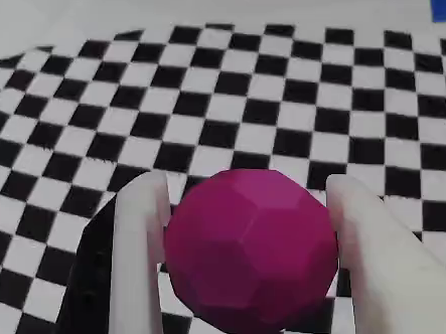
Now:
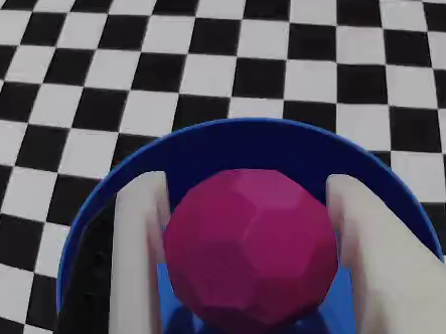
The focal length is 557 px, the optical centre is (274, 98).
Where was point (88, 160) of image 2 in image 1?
out of view
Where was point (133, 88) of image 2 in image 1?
[196, 317]
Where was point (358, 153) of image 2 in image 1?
out of view
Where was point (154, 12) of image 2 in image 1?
hidden
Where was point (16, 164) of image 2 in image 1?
out of view
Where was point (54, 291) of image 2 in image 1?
out of view
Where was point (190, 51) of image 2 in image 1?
hidden
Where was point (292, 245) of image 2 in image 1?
on the gripper
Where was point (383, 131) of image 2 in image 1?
out of view
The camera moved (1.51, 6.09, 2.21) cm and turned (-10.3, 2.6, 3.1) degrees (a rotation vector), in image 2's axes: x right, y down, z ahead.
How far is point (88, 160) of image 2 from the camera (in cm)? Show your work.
Match in image 1: out of view, so can't triangulate
Depth by eye: about 19.4 cm
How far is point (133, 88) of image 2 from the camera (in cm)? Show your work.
Match in image 1: (196, 317)
Lens distortion: too large to triangulate
Depth by eye: about 21.3 cm
